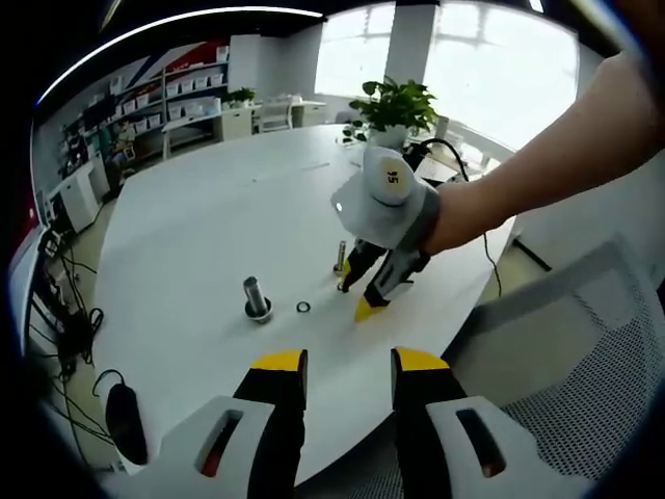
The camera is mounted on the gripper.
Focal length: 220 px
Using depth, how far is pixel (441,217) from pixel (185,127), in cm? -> approx 568.1 cm
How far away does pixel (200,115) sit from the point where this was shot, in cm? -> Around 218.5 cm.
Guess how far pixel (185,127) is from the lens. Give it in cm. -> The depth is 341.6 cm.
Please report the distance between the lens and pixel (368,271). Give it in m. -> 0.351 m.
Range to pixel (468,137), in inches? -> Close to 81.4 in.
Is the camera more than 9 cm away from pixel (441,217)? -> yes
